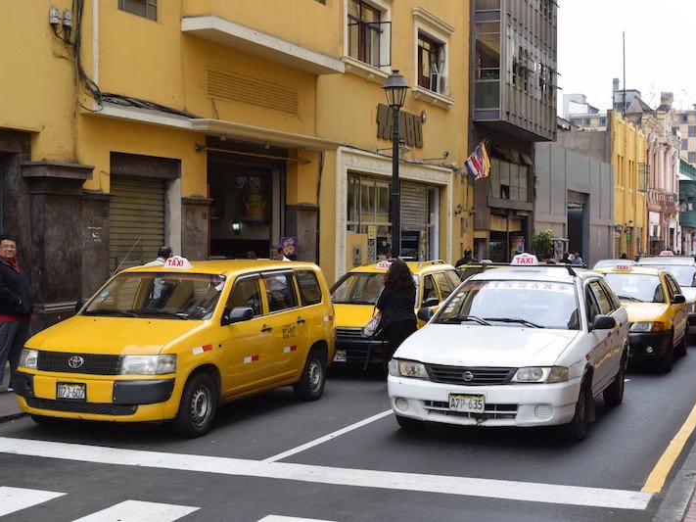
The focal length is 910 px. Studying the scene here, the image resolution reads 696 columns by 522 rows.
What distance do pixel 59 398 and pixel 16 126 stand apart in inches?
249

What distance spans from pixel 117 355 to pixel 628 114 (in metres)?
62.3

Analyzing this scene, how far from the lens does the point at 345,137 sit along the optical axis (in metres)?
22.5

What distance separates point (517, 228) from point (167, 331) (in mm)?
28111

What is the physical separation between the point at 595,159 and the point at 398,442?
43.7 m

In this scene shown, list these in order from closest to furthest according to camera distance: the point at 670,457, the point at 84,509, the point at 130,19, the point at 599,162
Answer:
1. the point at 84,509
2. the point at 670,457
3. the point at 130,19
4. the point at 599,162

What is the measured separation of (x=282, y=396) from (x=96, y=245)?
202 inches

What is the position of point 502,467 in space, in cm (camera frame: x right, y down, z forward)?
(131, 176, 769)

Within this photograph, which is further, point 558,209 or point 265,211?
point 558,209

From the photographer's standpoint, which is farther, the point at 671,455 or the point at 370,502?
the point at 671,455

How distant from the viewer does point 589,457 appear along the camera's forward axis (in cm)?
807

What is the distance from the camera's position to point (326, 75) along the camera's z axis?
71.1 feet

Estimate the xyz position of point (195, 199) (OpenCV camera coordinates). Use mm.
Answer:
(-2882, -1164, 17150)

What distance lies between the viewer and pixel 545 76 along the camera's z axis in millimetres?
34682

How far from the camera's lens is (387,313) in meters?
12.0

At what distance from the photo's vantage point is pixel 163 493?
22.5 feet

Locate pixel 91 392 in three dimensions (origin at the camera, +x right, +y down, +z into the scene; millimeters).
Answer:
(-2372, 1213, 8416)

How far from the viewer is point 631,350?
13.7 metres

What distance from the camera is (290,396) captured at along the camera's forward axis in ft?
38.1

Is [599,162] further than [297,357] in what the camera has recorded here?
Yes

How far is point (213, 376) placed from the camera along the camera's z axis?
9.17m

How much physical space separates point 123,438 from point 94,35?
325 inches

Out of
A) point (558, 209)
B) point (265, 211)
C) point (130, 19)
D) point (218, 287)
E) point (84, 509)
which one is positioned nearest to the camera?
point (84, 509)
